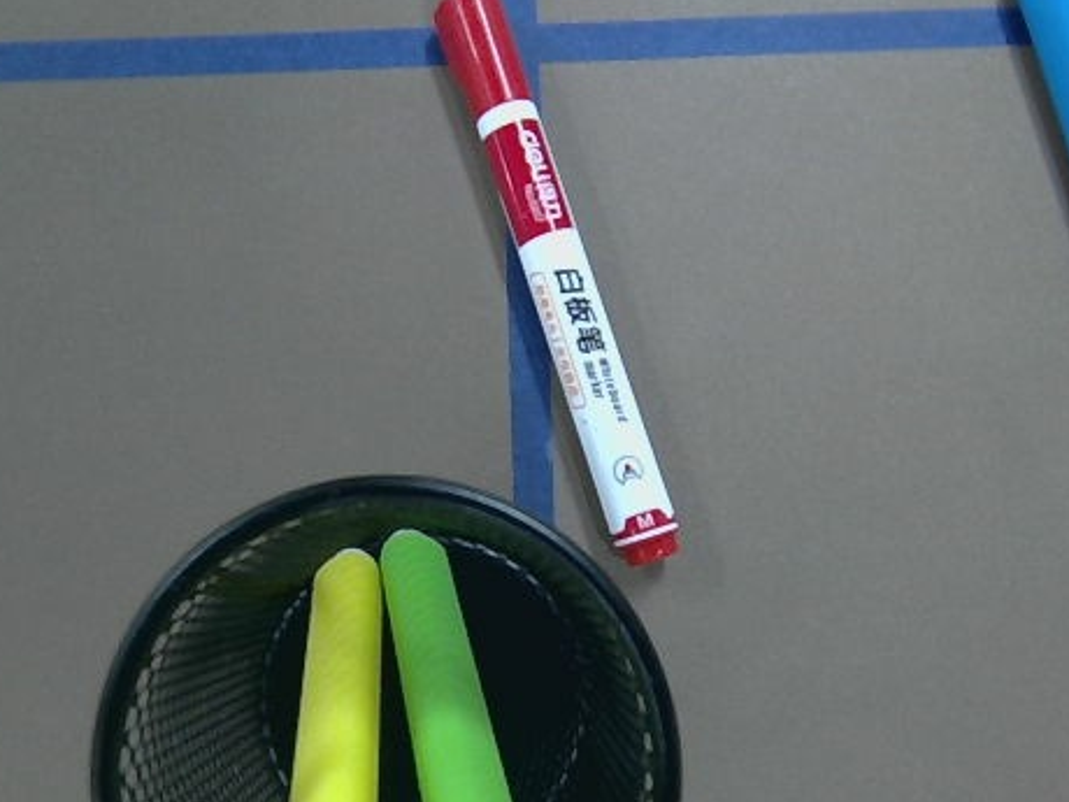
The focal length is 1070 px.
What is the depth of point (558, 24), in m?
0.270
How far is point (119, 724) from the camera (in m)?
0.165
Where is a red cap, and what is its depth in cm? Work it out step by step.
Position in the image: (472, 24)
Edge pixels: (446, 58), (512, 36)
Span in pixels = sqrt((512 - 446)^2 + (58 - 36)^2) = 70 px
Actual span ≈ 1.7 cm
Depth = focal length * actual span / span in pixels = 1070 * 1.7 / 70 = 26.0 cm
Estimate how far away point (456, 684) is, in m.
0.169
